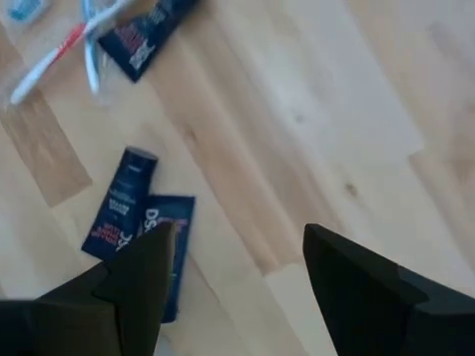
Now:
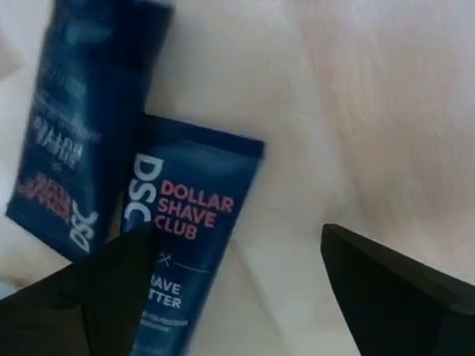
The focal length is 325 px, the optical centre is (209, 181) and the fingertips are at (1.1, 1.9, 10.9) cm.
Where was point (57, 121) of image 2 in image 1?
[119, 199]
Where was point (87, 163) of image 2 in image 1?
[130, 213]
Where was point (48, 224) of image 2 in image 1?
[103, 248]
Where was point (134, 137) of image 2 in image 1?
[145, 203]
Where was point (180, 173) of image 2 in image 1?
[165, 213]
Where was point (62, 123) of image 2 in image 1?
[121, 199]
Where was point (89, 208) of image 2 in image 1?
[129, 233]
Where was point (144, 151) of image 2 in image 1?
[150, 207]
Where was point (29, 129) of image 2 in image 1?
[105, 204]
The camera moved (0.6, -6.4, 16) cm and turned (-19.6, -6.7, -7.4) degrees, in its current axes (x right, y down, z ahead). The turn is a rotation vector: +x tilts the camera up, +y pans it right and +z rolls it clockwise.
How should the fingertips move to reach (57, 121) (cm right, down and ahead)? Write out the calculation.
In image 1: (119, 199)
Lens distortion: small
Corrected for the turn = (119, 199) rotated by (19.6, 6.7, 7.4) degrees = (162, 77)
Disparity in x = 162 - 57 = 105 px
Pixels from centre = 162 - 209 = -47 px
Depth = (focal length * move right - pixels from centre * move ahead) / disparity = (325 * 0.6 - (-47) * 16) / 105 = (195 - (-752)) / 105 = 947 / 105 = 9.0 cm
Right of the camera = (x - centre x) * depth / focal length = (57 - 209) * 9.0 / 325 = -4.2 cm
Down from the camera = (y - centre y) * depth / focal length = (121 - 181) * 9.0 / 325 = -1.7 cm
From the fingertips = (right, down, depth) - fingertips = (-4.2, -1.7, 9.0) - (1.1, 1.9, 10.9) = (-5.3, -3.6, -1.9) cm
Between the fingers? no
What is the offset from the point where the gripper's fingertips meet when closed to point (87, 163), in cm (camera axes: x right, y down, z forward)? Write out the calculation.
In image 1: (130, 213)
Lens distortion: small
Corrected for the turn = (130, 213) rotated by (19.6, 6.7, 7.4) degrees = (172, 93)
Disparity in x = 172 - 87 = 85 px
Pixels from centre = 172 - 209 = -37 px
Depth = (focal length * move right - pixels from centre * move ahead) / disparity = (325 * 0.6 - (-37) * 16) / 85 = (195 - (-592)) / 85 = 787 / 85 = 9.3 cm
Right of the camera = (x - centre x) * depth / focal length = (87 - 209) * 9.3 / 325 = -3.5 cm
Down from the camera = (y - centre y) * depth / focal length = (163 - 181) * 9.3 / 325 = -0.5 cm
From the fingertips = (right, down, depth) - fingertips = (-3.5, -0.5, 9.3) - (1.1, 1.9, 10.9) = (-4.6, -2.4, -1.6) cm
Between the fingers? no
